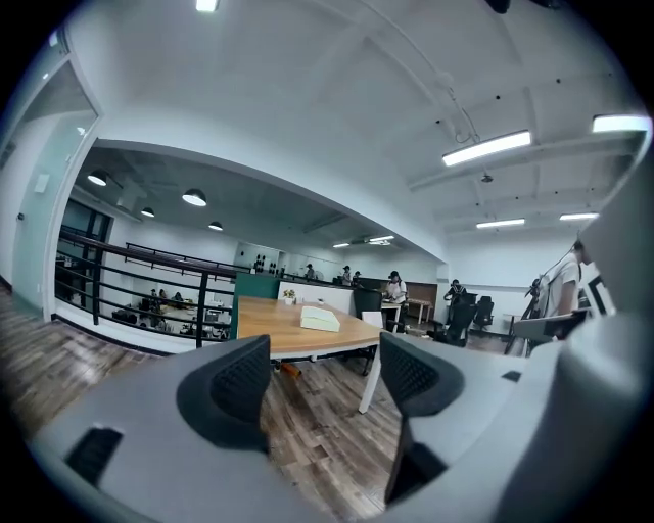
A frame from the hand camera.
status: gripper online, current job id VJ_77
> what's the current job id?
it's VJ_77
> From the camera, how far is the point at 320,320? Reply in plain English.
Maybe 0.91m.
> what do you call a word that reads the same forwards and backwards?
it's called a palindrome, like 'level'.
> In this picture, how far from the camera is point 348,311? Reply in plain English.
Point 348,311 sits about 2.10m away.
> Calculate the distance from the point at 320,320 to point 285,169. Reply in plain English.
1.75m or so.
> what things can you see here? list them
there are tables, black chairs, a black railing, ceiling lights, a glass door and several people.
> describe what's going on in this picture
it's a wide fisheye view of a bright office with a wood-look floor, desks and chairs, some people in the background, and a railing overlooking a lower area.
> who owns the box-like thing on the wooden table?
can't tell from the photo
